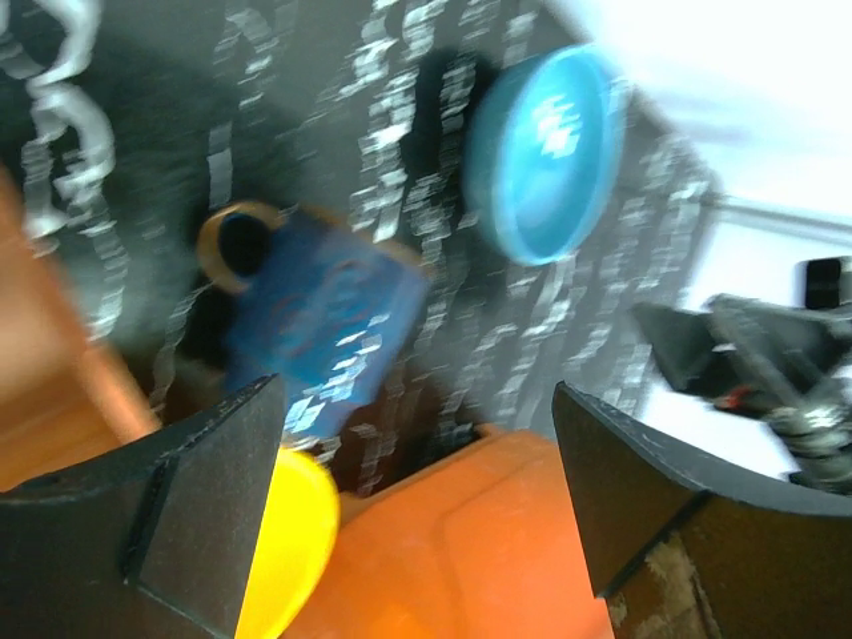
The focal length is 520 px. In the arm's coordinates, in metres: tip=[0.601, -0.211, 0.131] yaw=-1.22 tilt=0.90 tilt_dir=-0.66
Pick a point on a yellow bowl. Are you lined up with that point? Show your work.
Yellow bowl: pixel (297, 533)
Spot straight below the gripper: (309, 333)
Error right in the picture ≈ -0.007 m
Error up in the picture ≈ -0.098 m
Picture right, in the arm's axes = (cos(yaw), sin(yaw)) = (cos(-1.22), sin(-1.22)) = (0.344, -0.939)
Picture up, in the arm's axes = (-sin(yaw), cos(yaw)) = (0.939, 0.344)
Move = error right × picture right + error up × picture up = -0.007 × (0.344, -0.939) + (-0.098) × (0.939, 0.344) = (-0.094, -0.027) m
New position = tip + move = (0.601, -0.211) + (-0.094, -0.027) = (0.507, -0.238) m
Length of the move = √((-0.094)² + (-0.027)²) = 0.098 m
Lined up (within 0.02 m)? 0.098 ≥ 0.02, so no
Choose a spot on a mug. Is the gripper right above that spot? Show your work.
Mug: pixel (329, 306)
Spot straight below the gripper: (309, 333)
Error right in the picture ≈ 0.008 m
Error up in the picture ≈ 0.009 m
Picture right, in the arm's axes = (cos(yaw), sin(yaw)) = (cos(-1.22), sin(-1.22)) = (0.344, -0.939)
Picture up, in the arm's axes = (-sin(yaw), cos(yaw)) = (0.939, 0.344)
Move = error right × picture right + error up × picture up = 0.008 × (0.344, -0.939) + 0.009 × (0.939, 0.344) = (0.011, -0.004) m
New position = tip + move = (0.601, -0.211) + (0.011, -0.004) = (0.612, -0.215) m
Length of the move = √(0.011² + (-0.004)²) = 0.012 m
Lined up (within 0.02 m)? 0.012 < 0.02, so yes
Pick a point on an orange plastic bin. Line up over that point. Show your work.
Orange plastic bin: pixel (462, 551)
Spot straight below the gripper: (309, 333)
Error right in the picture ≈ 0.059 m
Error up in the picture ≈ -0.132 m
Picture right, in the arm's axes = (cos(yaw), sin(yaw)) = (cos(-1.22), sin(-1.22)) = (0.344, -0.939)
Picture up, in the arm's axes = (-sin(yaw), cos(yaw)) = (0.939, 0.344)
Move = error right × picture right + error up × picture up = 0.059 × (0.344, -0.939) + (-0.132) × (0.939, 0.344) = (-0.104, -0.101) m
New position = tip + move = (0.601, -0.211) + (-0.104, -0.101) = (0.497, -0.312) m
Length of the move = √((-0.104)² + (-0.101)²) = 0.145 m
Lined up to begin with (within 0.02 m)? 0.145 ≥ 0.02, so no
